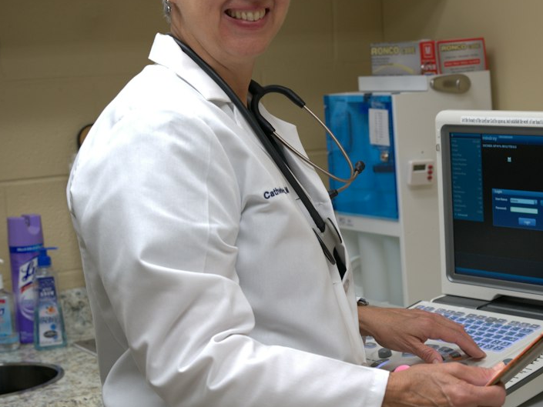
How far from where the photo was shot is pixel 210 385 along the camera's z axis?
3.80ft

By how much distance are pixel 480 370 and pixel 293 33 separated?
168 cm

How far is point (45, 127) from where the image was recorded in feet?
8.32

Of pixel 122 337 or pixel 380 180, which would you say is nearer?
pixel 122 337

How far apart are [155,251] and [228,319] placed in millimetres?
107

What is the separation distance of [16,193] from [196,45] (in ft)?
4.13

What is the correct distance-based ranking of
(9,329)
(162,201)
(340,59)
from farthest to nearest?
(340,59) → (9,329) → (162,201)

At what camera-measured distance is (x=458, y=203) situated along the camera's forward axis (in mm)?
1740

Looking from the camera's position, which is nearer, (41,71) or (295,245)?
(295,245)

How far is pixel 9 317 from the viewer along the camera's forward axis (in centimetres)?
243

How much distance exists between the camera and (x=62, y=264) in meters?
2.60

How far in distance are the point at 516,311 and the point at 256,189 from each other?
588mm

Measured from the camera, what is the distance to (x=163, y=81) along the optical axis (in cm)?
129

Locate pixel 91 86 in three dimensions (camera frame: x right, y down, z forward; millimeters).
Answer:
(-419, -275, 2580)

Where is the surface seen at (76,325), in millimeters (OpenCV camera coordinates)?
(-451, 285, 2586)

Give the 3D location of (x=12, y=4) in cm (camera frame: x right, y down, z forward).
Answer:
(-58, -45, 249)

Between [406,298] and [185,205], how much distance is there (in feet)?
4.54

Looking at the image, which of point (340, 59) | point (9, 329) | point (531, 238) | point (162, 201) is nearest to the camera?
point (162, 201)

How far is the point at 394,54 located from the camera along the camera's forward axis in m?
2.53

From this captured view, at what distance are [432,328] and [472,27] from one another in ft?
4.15

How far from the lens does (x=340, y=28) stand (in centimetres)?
286

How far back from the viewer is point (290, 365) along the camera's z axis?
3.89ft

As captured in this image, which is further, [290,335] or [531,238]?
[531,238]
